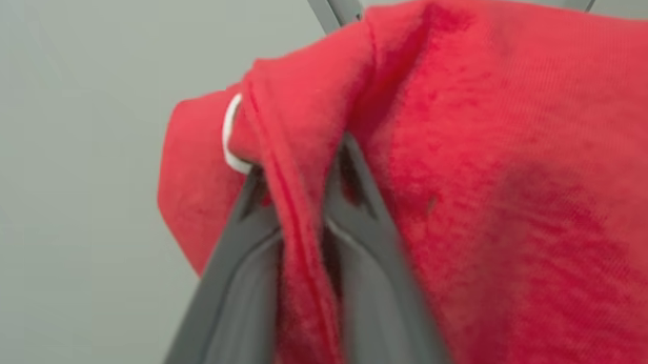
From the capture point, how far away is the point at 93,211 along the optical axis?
47.2 centimetres

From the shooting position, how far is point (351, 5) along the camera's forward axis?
26.12 inches

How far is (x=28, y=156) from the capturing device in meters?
0.425

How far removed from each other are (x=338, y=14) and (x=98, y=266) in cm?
41.4

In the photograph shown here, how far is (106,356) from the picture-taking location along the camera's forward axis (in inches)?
19.39

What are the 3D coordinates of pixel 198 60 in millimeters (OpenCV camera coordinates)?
(-132, -128, 536)

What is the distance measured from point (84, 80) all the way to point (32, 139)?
2.75 inches

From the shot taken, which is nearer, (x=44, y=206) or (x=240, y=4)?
(x=44, y=206)

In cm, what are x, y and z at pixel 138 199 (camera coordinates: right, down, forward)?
(-18.2, 1.7, 50.2)

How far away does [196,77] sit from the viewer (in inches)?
21.09

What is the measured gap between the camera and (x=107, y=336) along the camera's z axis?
0.492 m

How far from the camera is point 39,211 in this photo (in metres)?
0.436

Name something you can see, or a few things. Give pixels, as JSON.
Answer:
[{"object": "fabric", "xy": [525, 226]}]

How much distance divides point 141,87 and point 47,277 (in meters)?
0.194

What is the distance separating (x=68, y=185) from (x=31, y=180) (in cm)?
3.3

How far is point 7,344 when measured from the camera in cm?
42.9
